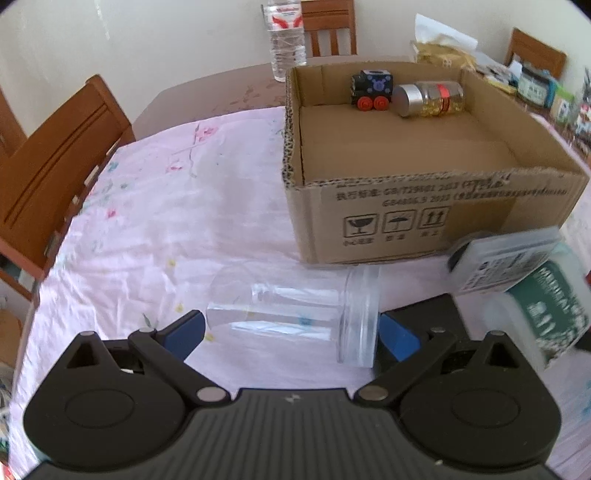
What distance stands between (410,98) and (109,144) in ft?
1.76

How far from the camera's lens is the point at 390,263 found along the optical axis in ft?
0.62

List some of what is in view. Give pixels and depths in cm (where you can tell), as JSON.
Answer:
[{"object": "clear plastic jar", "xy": [295, 314]}, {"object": "water bottle", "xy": [286, 37]}, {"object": "cardboard box", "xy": [406, 177], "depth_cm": 13.1}, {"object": "pill bottle", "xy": [428, 98], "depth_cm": 26.2}, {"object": "black toy train", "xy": [371, 90], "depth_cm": 28.7}]

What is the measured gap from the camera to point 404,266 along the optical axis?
187 mm

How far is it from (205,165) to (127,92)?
128.5cm

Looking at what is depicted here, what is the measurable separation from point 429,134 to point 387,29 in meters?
1.13

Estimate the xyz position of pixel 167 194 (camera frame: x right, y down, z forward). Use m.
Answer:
(-0.134, -0.058, 0.272)

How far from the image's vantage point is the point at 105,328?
0.596 feet

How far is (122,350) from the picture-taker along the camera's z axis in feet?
0.27

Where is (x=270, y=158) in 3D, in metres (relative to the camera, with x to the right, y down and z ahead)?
(-0.023, -0.096, 0.282)

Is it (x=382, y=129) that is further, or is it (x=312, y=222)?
(x=382, y=129)

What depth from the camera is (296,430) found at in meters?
0.05

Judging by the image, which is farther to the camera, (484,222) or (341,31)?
(341,31)

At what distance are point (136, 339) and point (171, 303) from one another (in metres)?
0.12

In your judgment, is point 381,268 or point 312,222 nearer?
point 312,222

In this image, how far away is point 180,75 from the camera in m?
1.05

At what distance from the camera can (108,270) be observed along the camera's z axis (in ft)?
0.72

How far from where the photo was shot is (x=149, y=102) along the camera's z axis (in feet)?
3.71
